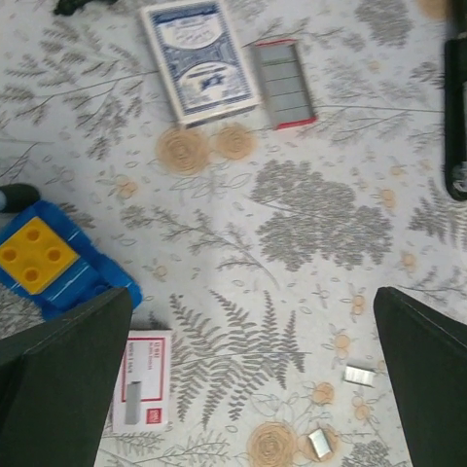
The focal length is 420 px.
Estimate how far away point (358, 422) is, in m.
0.341
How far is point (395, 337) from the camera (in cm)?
12.9
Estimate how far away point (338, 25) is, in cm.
36.7
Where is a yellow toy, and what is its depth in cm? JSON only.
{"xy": [34, 255], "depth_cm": 23.3}
